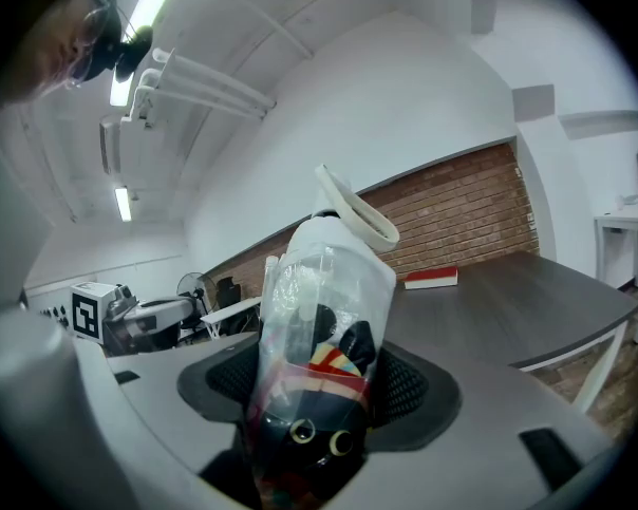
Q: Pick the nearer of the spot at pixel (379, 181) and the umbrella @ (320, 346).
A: The umbrella @ (320, 346), I think.
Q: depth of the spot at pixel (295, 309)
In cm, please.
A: It's about 6.3 cm away.
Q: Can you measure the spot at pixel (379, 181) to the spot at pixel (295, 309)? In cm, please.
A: About 116.4 cm, straight-line.
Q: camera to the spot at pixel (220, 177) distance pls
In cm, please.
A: Roughly 215.5 cm from the viewpoint.
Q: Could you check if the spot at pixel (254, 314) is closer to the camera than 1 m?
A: no
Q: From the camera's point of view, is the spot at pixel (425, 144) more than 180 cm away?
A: no
